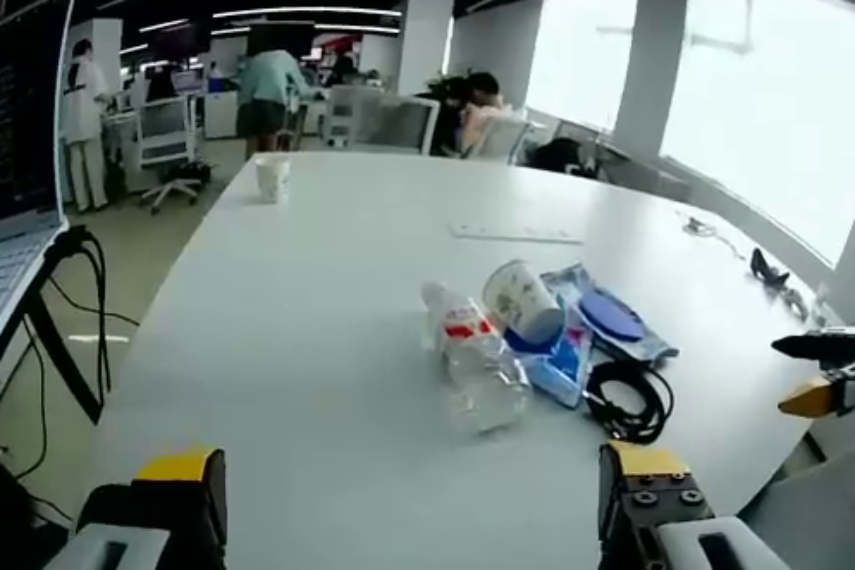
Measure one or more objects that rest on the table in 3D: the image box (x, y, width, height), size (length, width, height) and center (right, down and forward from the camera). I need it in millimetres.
clear plastic bottle: [421, 281, 111, 151], [165, 51, 55], [32, 59, 346] mm

